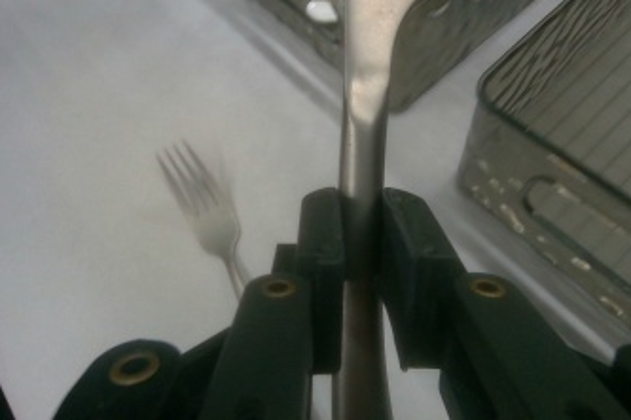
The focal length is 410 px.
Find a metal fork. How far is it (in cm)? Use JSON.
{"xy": [205, 201], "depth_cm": 22.9}
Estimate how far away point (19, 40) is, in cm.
30.1
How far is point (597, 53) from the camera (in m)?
0.22
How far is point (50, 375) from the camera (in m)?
0.21
